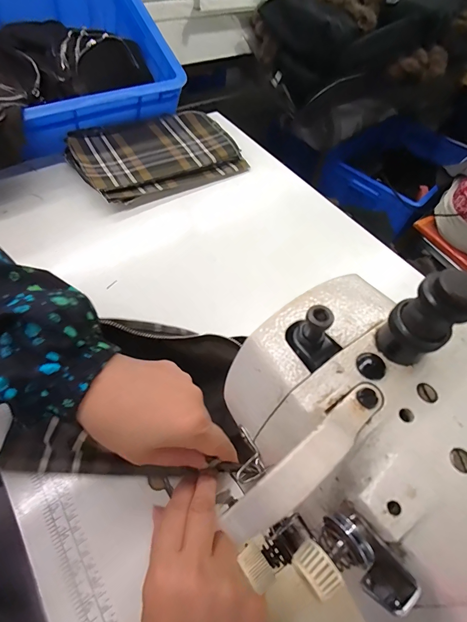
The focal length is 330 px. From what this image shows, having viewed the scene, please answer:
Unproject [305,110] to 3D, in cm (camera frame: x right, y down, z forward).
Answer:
(25.0, -70.0, 114.9)

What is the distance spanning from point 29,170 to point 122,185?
0.164 meters

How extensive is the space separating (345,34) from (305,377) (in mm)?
1050

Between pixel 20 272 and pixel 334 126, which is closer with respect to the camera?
pixel 20 272

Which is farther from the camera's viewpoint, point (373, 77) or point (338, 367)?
point (373, 77)

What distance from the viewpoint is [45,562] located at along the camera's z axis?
0.255m

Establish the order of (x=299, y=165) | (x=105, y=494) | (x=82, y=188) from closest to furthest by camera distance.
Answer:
(x=105, y=494) → (x=82, y=188) → (x=299, y=165)

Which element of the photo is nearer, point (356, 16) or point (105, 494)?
point (105, 494)

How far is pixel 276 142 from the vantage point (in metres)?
1.304

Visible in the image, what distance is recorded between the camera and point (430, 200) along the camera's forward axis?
99.4cm

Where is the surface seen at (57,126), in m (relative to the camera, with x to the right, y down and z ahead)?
(-0.276, -0.291, 0.517)

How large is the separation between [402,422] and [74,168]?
567 millimetres

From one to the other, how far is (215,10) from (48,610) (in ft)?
4.050

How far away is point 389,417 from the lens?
11.4cm

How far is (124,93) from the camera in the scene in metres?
0.539

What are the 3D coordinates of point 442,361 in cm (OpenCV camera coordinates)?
(8.3, 2.0, 13.1)

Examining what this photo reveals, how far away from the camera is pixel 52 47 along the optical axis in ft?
1.939

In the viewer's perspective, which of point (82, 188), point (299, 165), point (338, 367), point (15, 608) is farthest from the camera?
point (299, 165)

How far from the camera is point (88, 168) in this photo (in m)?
0.488

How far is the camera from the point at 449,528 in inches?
3.88

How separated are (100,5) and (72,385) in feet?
2.656

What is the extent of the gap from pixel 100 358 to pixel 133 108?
0.519 m

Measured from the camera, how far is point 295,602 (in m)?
0.252
